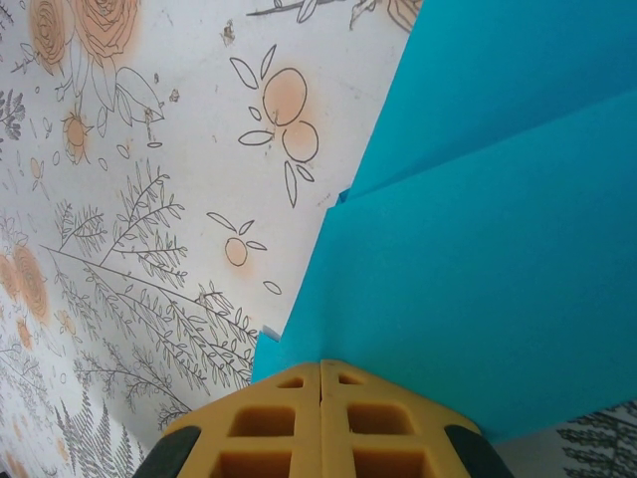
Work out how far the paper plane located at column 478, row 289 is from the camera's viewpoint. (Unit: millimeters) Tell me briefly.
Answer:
66 millimetres from the camera.
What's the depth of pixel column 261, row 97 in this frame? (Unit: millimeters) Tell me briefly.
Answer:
Looks like 88 millimetres.
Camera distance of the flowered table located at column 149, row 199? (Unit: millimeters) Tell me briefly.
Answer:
Roughly 124 millimetres.
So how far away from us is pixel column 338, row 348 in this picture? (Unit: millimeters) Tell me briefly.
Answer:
The depth is 87 millimetres.
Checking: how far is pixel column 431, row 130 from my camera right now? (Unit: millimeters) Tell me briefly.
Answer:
66 millimetres, roughly.
